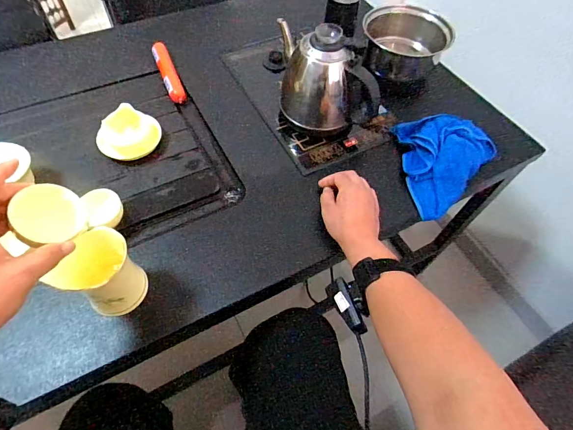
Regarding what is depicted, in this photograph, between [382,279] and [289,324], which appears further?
[289,324]

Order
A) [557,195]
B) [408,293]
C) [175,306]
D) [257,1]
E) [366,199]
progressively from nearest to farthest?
[408,293]
[175,306]
[366,199]
[557,195]
[257,1]

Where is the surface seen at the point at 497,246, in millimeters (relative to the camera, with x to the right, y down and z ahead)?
(670, 99, 1156)

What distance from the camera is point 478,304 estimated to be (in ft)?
3.750

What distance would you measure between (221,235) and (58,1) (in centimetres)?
172.1

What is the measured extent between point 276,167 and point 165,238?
0.217 metres

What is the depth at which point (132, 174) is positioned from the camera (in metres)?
0.571

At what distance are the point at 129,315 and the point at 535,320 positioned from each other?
3.357ft

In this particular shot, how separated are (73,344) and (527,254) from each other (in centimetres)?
109.6

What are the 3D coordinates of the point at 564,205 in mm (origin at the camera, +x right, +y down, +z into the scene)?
(568, -19, 747)

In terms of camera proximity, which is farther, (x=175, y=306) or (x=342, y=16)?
(x=342, y=16)

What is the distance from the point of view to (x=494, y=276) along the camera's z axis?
1.044 m

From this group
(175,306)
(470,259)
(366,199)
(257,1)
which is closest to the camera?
(175,306)

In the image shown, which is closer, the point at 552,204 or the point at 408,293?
the point at 408,293

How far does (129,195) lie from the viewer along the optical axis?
0.540m

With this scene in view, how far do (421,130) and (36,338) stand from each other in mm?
638

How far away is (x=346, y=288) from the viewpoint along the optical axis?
1.527ft

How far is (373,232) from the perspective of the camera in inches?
19.91

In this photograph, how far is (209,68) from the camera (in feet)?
2.429

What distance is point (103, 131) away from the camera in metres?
0.566

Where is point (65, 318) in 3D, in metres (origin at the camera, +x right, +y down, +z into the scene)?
(-0.282, 0.131, 0.444)

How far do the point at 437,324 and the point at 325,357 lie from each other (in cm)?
25.2

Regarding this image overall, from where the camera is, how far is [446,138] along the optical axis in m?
0.594
